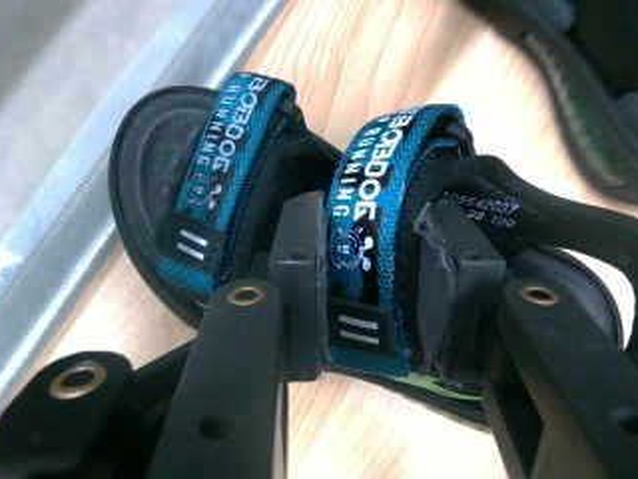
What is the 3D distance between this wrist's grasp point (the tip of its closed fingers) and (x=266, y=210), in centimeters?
3.7

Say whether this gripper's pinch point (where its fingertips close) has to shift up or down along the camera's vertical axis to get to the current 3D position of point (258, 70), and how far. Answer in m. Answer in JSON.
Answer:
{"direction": "up", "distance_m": 0.074}

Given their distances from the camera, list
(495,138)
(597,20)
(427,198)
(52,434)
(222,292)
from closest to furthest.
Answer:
(52,434) → (222,292) → (427,198) → (597,20) → (495,138)

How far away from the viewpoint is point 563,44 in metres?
0.181

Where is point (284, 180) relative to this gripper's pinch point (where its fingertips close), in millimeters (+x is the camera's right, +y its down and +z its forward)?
(-21, -14, 31)

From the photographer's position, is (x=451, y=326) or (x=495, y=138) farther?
(x=495, y=138)

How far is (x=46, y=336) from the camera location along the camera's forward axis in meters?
0.188

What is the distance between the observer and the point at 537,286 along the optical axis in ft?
0.256

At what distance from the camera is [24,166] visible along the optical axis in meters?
0.197

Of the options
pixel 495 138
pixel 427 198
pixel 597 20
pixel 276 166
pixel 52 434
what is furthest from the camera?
pixel 495 138

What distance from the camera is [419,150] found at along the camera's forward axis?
4.25 inches

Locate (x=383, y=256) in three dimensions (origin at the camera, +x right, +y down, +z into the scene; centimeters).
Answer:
(1.4, 0.4, 9.6)

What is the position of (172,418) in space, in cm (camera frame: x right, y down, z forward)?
(-1.8, 2.2, 5.4)

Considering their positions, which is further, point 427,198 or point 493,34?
point 493,34

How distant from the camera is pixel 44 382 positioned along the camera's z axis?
0.063 metres

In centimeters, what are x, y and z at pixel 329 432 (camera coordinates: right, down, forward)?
(0.5, 8.1, 18.3)

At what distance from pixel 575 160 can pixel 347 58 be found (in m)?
0.117

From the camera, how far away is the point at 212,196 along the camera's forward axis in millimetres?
124

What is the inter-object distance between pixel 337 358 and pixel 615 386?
62mm

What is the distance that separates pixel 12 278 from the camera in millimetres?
191

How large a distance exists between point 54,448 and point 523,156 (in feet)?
0.667

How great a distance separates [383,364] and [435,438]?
10.5 cm

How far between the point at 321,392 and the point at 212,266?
8.9 centimetres

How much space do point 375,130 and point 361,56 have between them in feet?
0.349

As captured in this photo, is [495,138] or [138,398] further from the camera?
[495,138]

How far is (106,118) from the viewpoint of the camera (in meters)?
0.200

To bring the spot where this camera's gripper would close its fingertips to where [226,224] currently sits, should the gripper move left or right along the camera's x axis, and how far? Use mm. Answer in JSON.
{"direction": "left", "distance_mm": 35}
